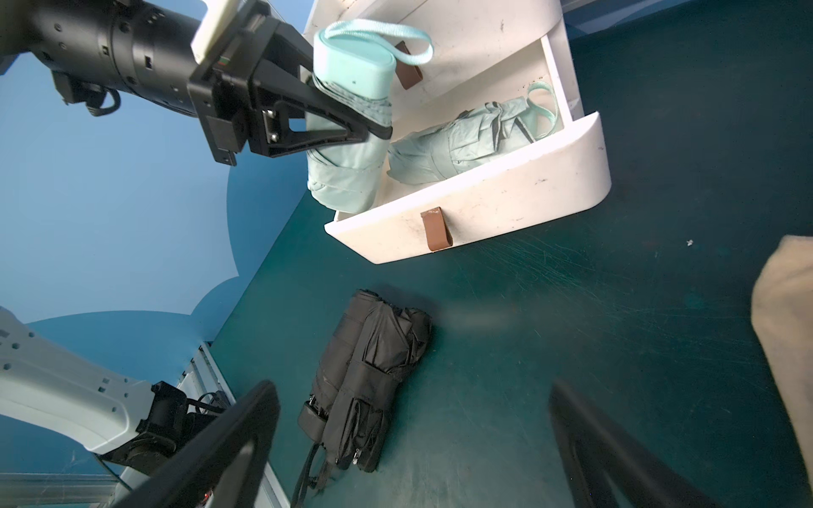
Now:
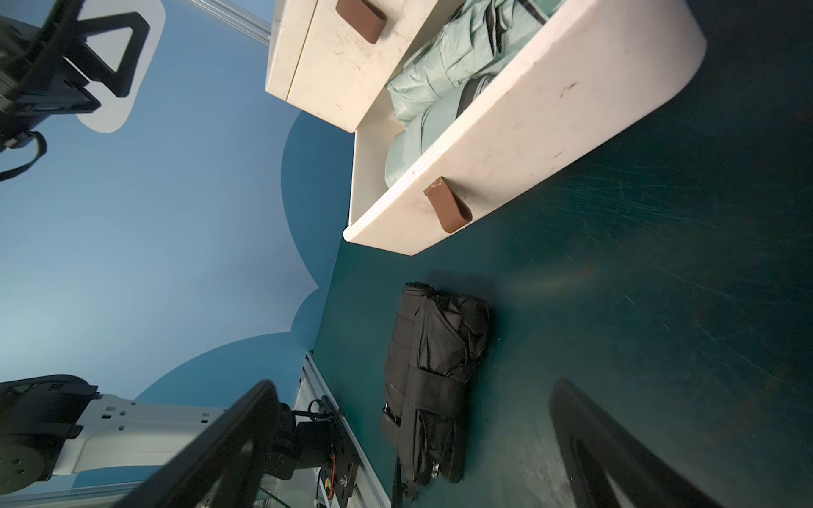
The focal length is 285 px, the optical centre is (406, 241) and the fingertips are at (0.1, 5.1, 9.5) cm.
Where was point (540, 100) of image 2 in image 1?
[524, 182]
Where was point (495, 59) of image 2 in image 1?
[493, 153]
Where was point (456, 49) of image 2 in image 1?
[464, 138]
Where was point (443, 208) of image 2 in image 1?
[433, 230]
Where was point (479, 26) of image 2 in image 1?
[486, 128]
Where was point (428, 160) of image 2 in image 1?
[436, 193]
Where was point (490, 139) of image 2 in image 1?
[484, 194]
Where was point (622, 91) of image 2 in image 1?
[567, 194]
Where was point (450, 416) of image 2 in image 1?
[381, 409]
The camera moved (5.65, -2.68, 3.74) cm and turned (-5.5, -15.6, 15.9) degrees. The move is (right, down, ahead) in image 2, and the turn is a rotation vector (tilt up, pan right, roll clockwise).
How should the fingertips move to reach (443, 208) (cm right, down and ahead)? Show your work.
Same point in image 1: (433, 230)
Lens distortion: small
With the camera's turn undone = (433, 230) rotated by (5.5, 15.6, -15.9) degrees = (507, 182)
Shift in x = 507 - 443 = 64 px
Pixels from centre = 507 - 406 = 101 px
Depth = (focal length * move right - pixels from centre * move ahead) / shift = (285 * 5.65 - 101 * 3.74) / 64 = (1610.25 - 377.74) / 64 = 1232.51 / 64 = 19.3 cm
Right of the camera = (x - centre x) * depth / focal length = (443 - 406) * 19.3 / 285 = 2.5 cm
Down from the camera = (y - centre y) * depth / focal length = (208 - 241) * 19.3 / 285 = -2.2 cm
From the fingertips = (right, down, depth) - fingertips = (2.5, -2.2, 19.3) - (0.1, 5.1, 9.5) = (2.4, -7.3, 9.8) cm
Between the fingers? no
